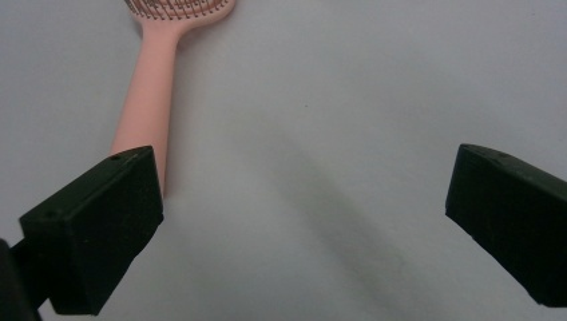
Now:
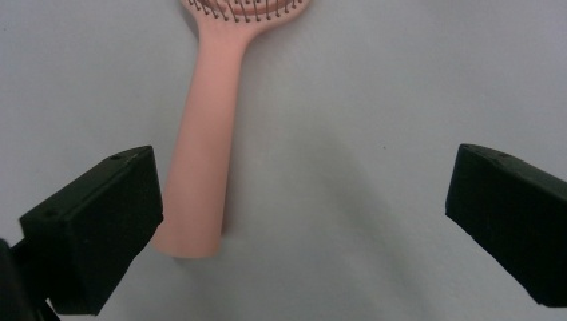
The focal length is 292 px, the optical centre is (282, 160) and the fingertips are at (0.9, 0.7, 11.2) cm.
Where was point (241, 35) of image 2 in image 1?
[174, 28]
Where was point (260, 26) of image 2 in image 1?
[190, 22]
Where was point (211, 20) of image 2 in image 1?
[152, 21]
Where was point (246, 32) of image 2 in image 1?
[179, 26]
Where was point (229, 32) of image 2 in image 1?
[165, 27]
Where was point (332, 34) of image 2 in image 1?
[253, 29]
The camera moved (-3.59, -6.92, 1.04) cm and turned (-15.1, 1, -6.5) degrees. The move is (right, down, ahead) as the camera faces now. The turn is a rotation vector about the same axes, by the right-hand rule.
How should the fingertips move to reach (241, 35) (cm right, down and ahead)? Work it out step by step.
Same point in image 1: (174, 28)
Lens distortion: small
Without the rotation = (174, 28) rotated by (15.1, -1, 6.5) degrees = (171, -97)
Shift in y = -97 − 35 = -132 px
Pixels from centre = -97 − 160 = -257 px
Depth = (focal length × move down − pixels from centre × move ahead) ÷ shift = (292 × (-6.92) − (-257) × 1.04) ÷ (-132) = (-2020.64 − (-267.28)) ÷ (-132) = -1753.36 ÷ (-132) = 13.3 cm
Right of the camera = (x − centre x) × depth ÷ focal length = (241 − 282) × 13.3 ÷ 292 = -1.9 cm
Down from the camera = (y − centre y) × depth ÷ focal length = (35 − 160) × 13.3 ÷ 292 = -5.7 cm
Offset = (right, down, depth) − fingertips = (-1.9, -5.7, 13.3) − (0.9, 0.7, 11.2) = (-2.8, -6.4, 2.1) cm
Between the fingers? no
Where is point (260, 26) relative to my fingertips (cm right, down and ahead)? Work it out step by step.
Same point in image 1: (190, 22)
Lens distortion: small
Without the rotation = (190, 22) rotated by (15.1, -1, 6.5) degrees = (190, -102)
Shift in y = -102 − 26 = -128 px
Pixels from centre = -102 − 160 = -262 px
Depth = (focal length × move down − pixels from centre × move ahead) ÷ shift = (292 × (-6.92) − (-262) × 1.04) ÷ (-128) = (-2020.64 − (-272.48)) ÷ (-128) = -1748.16 ÷ (-128) = 13.7 cm
Right of the camera = (x − centre x) × depth ÷ focal length = (260 − 282) × 13.7 ÷ 292 = -1.0 cm
Down from the camera = (y − centre y) × depth ÷ focal length = (26 − 160) × 13.7 ÷ 292 = -6.3 cm
Offset = (right, down, depth) − fingertips = (-1.0, -6.3, 13.7) − (0.9, 0.7, 11.2) = (-1.9, -7.0, 2.5) cm
Between the fingers? no
